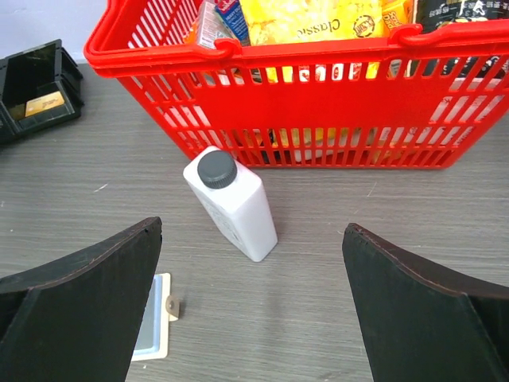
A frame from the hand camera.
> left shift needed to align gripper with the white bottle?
Yes.
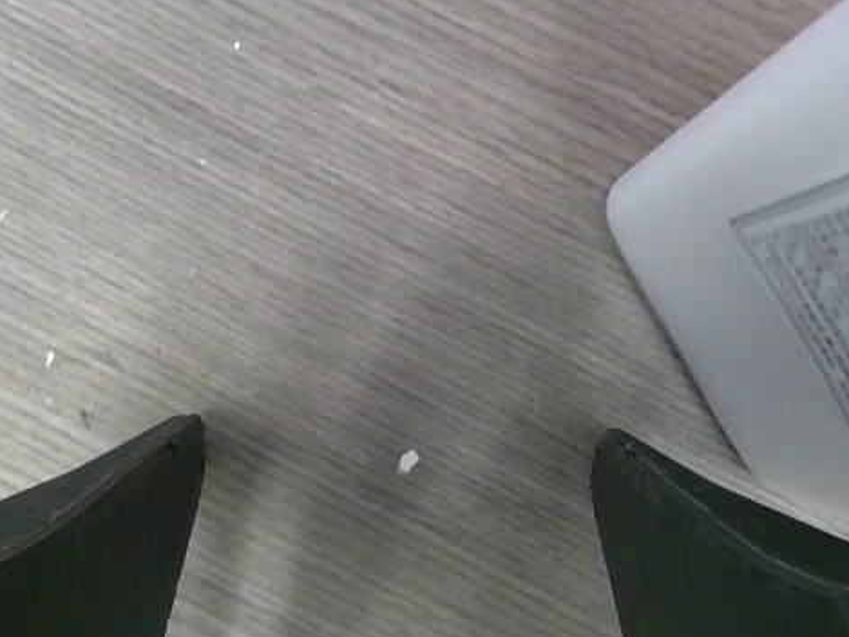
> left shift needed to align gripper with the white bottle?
No.
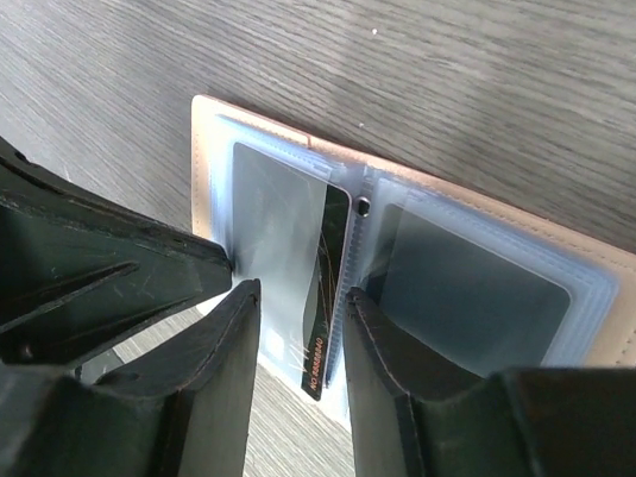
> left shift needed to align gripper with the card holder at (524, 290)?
No.
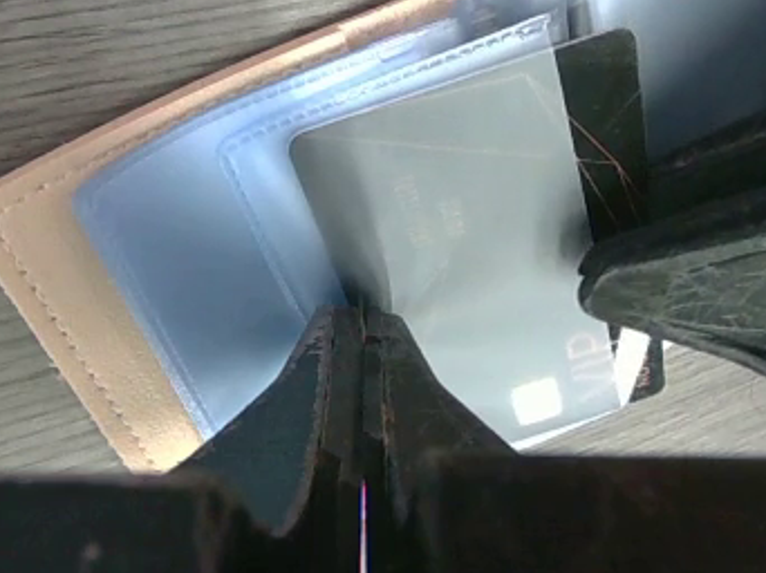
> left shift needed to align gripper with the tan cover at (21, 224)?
Yes.
